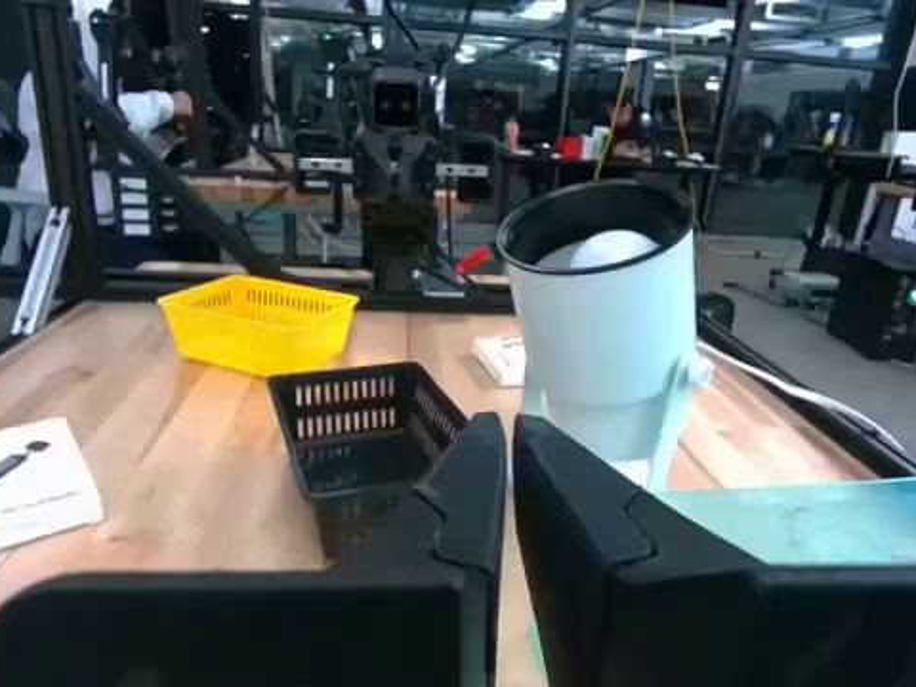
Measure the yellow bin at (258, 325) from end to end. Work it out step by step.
Real size: about 16.2 cm
Edges: (163, 308), (343, 342)
Apparent size = sqrt((343 - 163)^2 + (342 - 308)^2) = 183 px
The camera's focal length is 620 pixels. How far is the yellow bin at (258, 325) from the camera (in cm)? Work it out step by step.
Distance = focal length * real size / apparent size = 620 * 16.2 / 183 = 54.9 cm
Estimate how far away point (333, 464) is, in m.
0.437
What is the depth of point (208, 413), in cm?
48.7
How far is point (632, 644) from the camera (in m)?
0.052
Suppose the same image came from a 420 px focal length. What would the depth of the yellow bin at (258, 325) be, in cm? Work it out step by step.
Distance = focal length * real size / apparent size = 420 * 16.2 / 183 = 37.2 cm
